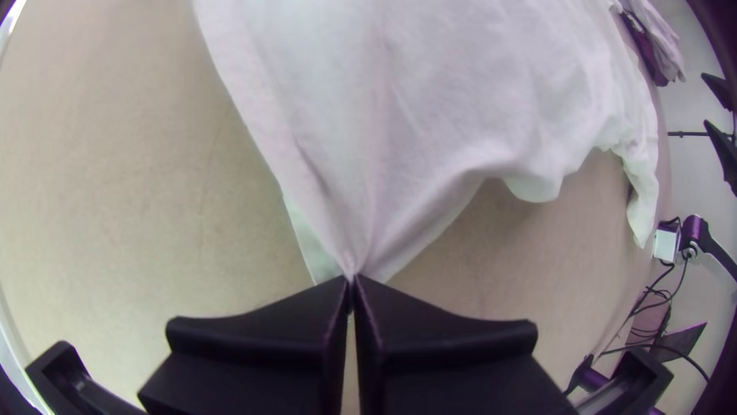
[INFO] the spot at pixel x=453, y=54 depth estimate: 4.6 inches.
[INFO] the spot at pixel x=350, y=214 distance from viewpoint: 4.5 inches.
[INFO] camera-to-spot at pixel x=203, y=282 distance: 4.2 inches.
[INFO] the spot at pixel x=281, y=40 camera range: 4.0 inches.
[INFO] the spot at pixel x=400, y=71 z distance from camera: 4.4 inches.
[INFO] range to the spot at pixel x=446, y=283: 5.1 inches.
